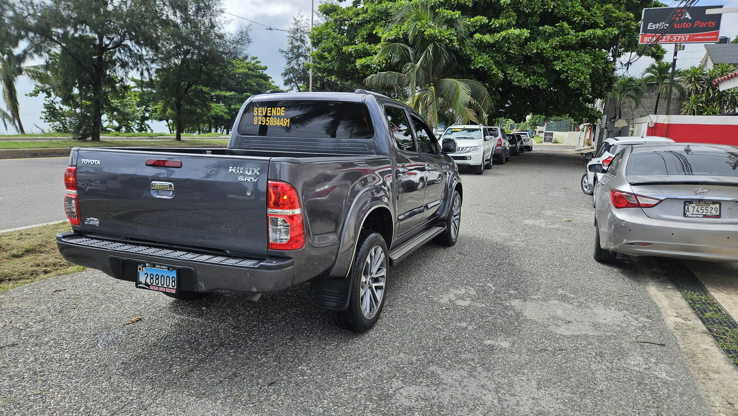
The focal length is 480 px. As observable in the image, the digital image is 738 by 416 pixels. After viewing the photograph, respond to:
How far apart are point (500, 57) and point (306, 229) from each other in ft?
66.5

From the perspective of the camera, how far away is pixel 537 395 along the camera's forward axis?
9.76 feet

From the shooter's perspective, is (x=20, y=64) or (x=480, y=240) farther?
(x=20, y=64)

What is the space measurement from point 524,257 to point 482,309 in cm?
210

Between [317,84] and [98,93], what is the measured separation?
19.2 meters

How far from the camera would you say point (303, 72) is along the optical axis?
4112 centimetres

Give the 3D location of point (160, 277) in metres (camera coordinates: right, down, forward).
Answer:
(-1.34, 0.45, 3.09)

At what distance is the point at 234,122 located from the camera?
15.8 ft

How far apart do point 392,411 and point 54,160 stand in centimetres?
1730

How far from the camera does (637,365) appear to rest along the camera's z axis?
133 inches

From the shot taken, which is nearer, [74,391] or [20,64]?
[74,391]

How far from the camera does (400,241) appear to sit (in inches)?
191

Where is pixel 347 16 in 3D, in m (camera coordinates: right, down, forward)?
(-1.18, -10.35, 26.00)

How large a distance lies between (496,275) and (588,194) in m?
8.49

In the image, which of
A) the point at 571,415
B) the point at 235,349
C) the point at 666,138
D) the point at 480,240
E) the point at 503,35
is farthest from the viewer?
the point at 503,35

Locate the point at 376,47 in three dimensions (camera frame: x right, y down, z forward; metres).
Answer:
(0.36, -7.44, 22.28)

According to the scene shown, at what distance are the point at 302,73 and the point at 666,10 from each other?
88.4 ft

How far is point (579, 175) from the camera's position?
18.4 meters

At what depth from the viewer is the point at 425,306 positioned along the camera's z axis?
441 centimetres

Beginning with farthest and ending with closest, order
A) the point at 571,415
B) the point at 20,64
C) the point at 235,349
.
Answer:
1. the point at 20,64
2. the point at 235,349
3. the point at 571,415

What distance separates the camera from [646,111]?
112 ft

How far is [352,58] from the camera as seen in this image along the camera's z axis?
84.0 feet

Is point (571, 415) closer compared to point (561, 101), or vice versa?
point (571, 415)
